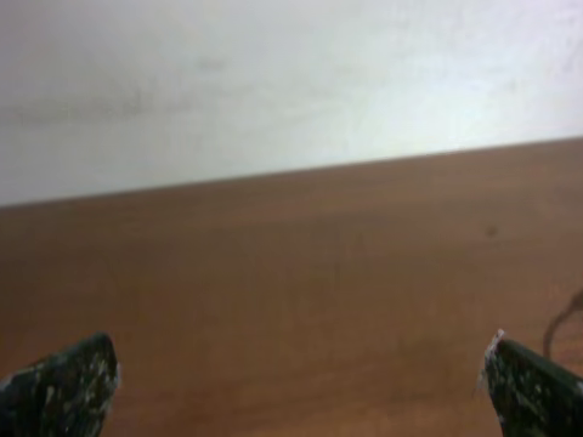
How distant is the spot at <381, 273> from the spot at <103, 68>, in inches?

17.8

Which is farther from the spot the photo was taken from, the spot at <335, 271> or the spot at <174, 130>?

spot at <174, 130>

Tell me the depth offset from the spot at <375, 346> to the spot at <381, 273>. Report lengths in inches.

3.1

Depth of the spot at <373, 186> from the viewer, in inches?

21.9

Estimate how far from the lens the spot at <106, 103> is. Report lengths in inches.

22.1

